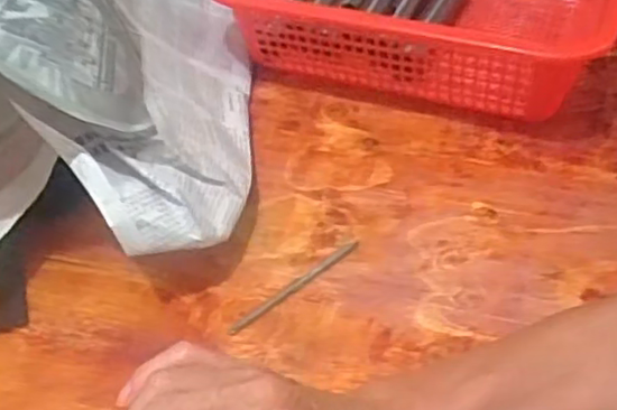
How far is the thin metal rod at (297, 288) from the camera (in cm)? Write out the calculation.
Opposite edges: (229, 334), (358, 242)
Real span ≈ 11.4 cm
Span in the image = √((358 - 229)² + (334 - 242)²) = 158 px
Focal length ≈ 710 px
Distance from the camera = focal length · real span / span in the image = 710 · 11.4 / 158 = 51.2 cm
